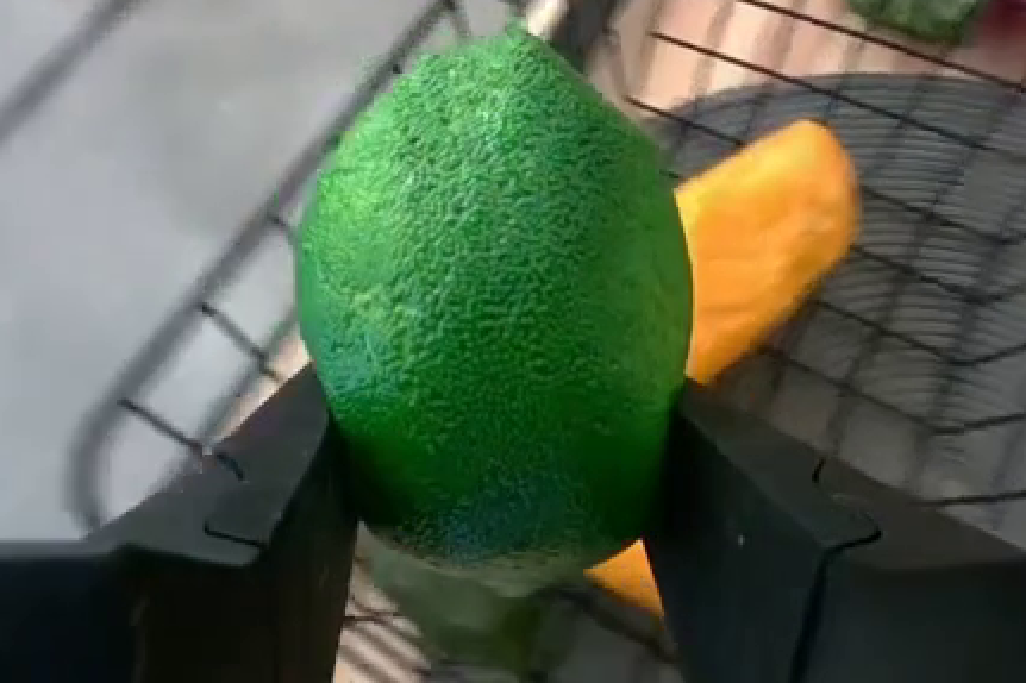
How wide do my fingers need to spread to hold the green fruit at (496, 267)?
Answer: Approximately 0.044 metres.
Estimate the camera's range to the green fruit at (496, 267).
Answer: Approximately 0.078 metres.
